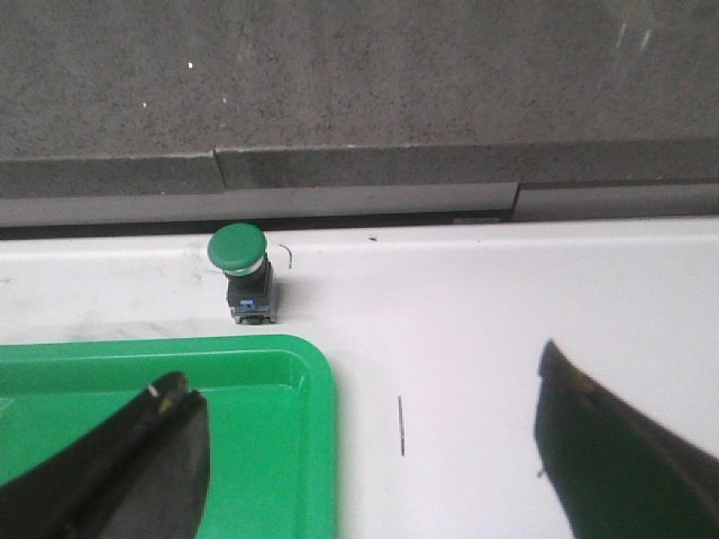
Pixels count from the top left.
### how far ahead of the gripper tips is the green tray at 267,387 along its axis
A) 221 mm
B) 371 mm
A)

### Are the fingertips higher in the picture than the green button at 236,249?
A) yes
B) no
B)

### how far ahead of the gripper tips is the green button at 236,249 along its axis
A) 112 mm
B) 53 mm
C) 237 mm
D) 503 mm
C)

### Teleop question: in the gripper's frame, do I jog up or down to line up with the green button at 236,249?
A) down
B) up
A)

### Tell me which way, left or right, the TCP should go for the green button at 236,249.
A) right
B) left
B)

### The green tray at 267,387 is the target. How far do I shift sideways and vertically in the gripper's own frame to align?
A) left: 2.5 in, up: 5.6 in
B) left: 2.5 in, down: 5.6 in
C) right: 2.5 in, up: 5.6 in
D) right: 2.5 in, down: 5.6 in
B)

